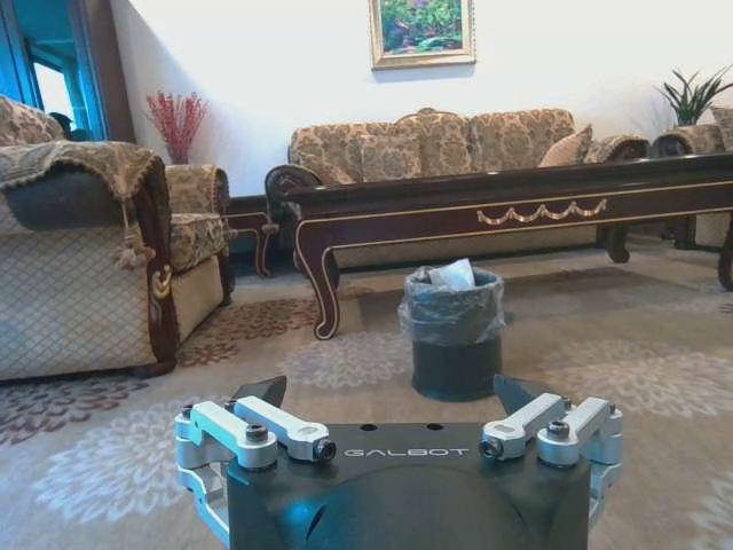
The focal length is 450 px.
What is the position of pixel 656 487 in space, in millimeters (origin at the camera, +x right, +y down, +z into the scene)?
(450, 323, 701)

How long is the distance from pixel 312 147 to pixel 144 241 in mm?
2016

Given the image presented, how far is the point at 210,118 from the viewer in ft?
10.950

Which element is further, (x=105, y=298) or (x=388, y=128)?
(x=388, y=128)

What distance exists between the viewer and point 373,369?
126.8 cm

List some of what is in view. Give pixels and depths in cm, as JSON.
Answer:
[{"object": "bin", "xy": [452, 327], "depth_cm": 98.8}]

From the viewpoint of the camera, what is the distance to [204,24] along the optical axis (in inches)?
126.78

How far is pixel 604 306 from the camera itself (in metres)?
1.638

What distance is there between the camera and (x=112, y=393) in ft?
4.097

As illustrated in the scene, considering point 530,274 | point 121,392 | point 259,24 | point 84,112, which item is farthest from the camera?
point 259,24

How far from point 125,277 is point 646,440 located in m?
1.308

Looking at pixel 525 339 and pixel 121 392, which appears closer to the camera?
pixel 121 392

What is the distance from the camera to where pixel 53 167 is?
104.9cm

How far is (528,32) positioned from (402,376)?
10.720ft

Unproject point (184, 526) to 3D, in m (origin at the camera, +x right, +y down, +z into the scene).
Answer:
(-0.292, 0.389, 0.710)

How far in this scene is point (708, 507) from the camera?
65.2 centimetres

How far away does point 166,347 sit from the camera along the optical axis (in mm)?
1349

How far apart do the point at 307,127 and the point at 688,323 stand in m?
2.592
